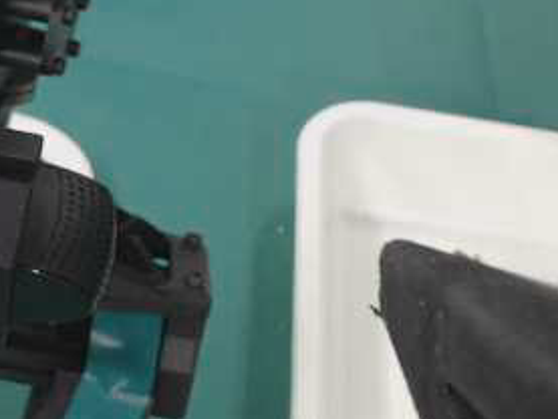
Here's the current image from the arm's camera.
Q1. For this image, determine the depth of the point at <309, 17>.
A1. 61.3 centimeters

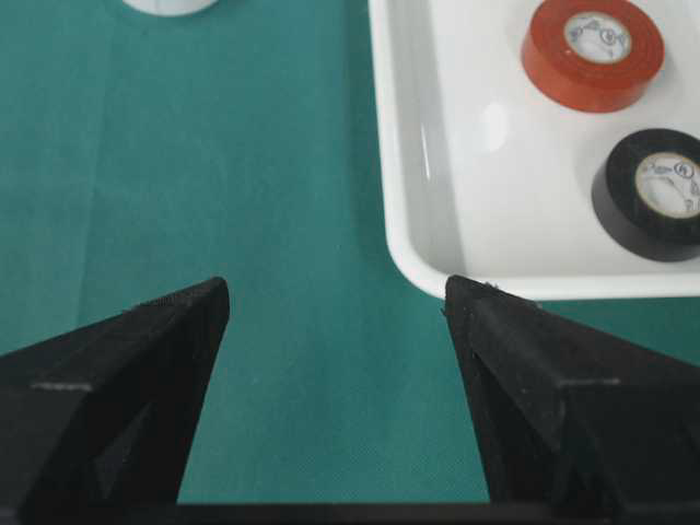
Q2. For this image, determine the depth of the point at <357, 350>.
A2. 31.8 centimeters

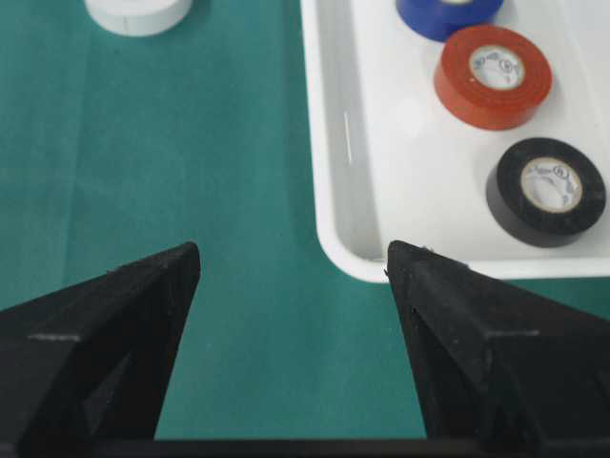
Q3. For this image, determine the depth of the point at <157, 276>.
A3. 12.3 centimeters

